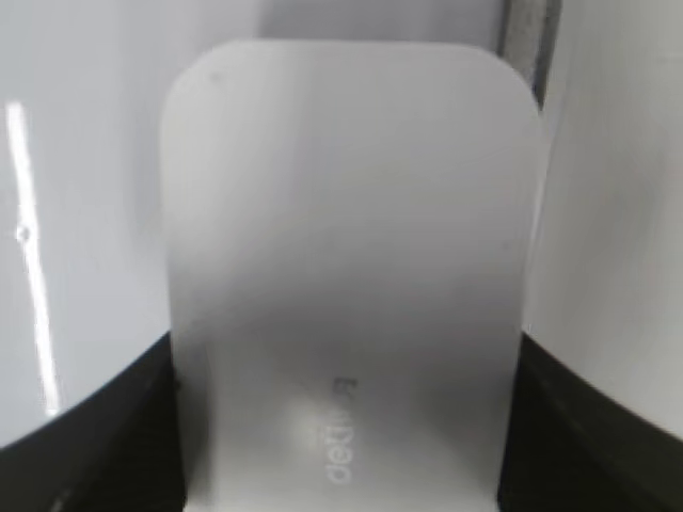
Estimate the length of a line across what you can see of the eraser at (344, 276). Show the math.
Physical size ≈ 5.9 cm
Endpoints: (169, 276), (523, 276)
Size in the image = 523 − 169 = 354 px
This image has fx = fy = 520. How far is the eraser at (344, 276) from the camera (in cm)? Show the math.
Depth = focal length × physical size / size in the image = 520 × 5.9 / 354 = 8.7 cm
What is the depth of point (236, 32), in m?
0.133
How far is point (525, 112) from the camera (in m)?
0.080
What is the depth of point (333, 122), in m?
0.080
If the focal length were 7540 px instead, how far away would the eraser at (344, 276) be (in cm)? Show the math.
Depth = focal length × physical size / size in the image = 7540 × 5.9 / 354 = 125.7 cm
